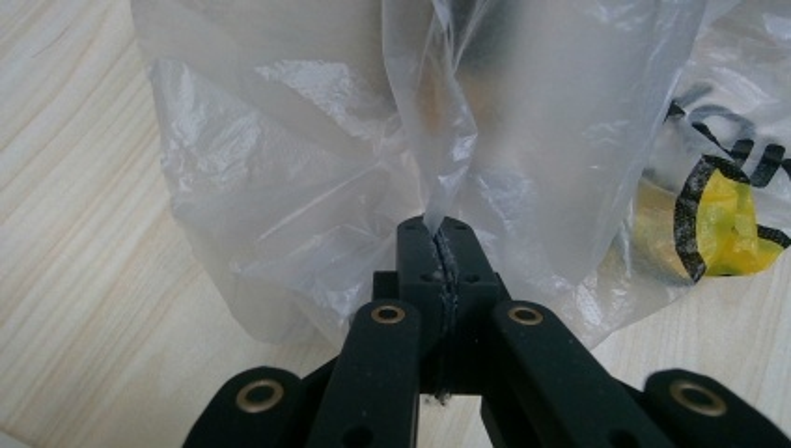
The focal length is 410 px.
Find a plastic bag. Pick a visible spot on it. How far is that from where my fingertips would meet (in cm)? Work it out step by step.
Where the fingertips would meet: at (432, 247), depth: about 11.2 cm
Plastic bag: at (525, 83), depth: about 13.6 cm
Ahead = object depth - fingertip depth = 13.6 - 11.2 = 2.4 cm
Right of the fingertips: about 3.4 cm
Down from the fingertips: about -5.4 cm
Distance = sqrt(ahead^2 + right^2 + down^2) = sqrt(2.4^2 + 3.4^2 + (-5.4)^2) = 6.8 cm
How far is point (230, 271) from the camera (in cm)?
15.6
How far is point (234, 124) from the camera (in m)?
0.179
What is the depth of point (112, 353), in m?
0.146
